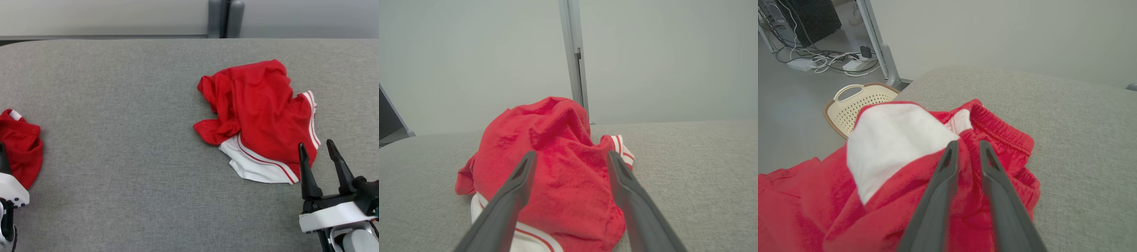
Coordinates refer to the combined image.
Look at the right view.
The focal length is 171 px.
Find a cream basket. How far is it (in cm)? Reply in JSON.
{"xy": [853, 101], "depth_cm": 64.9}
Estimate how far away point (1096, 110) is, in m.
0.231
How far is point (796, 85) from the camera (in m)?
1.024
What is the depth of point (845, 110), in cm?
62.4
